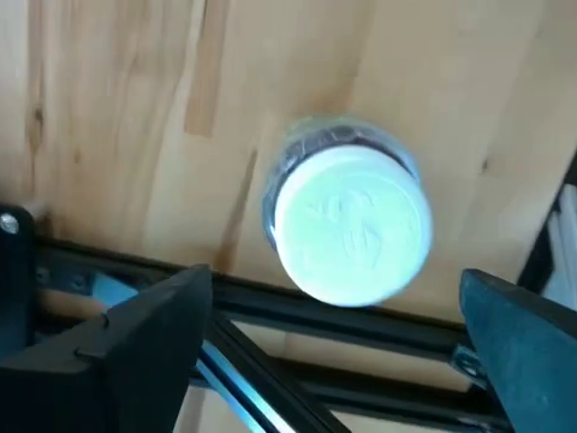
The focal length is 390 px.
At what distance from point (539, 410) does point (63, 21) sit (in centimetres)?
25.4

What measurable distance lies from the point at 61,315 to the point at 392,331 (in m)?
0.211

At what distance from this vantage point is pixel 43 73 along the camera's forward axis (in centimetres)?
21.4

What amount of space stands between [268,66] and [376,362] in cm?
20.0

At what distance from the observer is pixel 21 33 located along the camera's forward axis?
0.683ft

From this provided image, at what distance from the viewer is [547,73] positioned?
0.209 meters

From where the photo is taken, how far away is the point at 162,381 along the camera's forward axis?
0.259 feet

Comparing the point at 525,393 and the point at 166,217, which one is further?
the point at 166,217

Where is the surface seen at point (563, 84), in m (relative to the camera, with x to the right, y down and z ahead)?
(0.155, -0.074, 0.210)

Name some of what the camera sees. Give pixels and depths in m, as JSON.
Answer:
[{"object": "white-capped bottle", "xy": [354, 229], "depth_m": 0.117}]

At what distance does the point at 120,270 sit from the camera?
0.230 meters

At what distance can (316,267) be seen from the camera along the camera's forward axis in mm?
120

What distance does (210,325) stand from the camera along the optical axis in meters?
0.190

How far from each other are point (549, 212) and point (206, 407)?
0.876ft

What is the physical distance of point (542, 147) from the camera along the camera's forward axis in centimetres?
22.1

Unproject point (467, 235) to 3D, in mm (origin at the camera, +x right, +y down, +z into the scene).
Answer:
(112, 12, 238)

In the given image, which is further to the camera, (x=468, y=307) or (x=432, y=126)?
(x=432, y=126)

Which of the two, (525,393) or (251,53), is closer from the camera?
(525,393)
